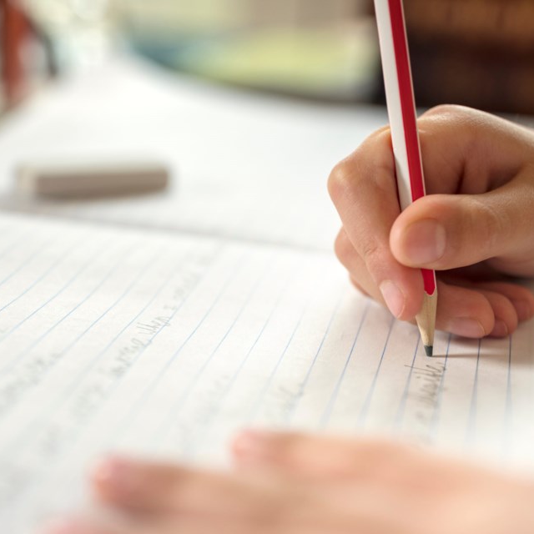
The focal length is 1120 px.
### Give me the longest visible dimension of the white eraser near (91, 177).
5.0 centimeters

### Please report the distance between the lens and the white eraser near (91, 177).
36.7 centimeters

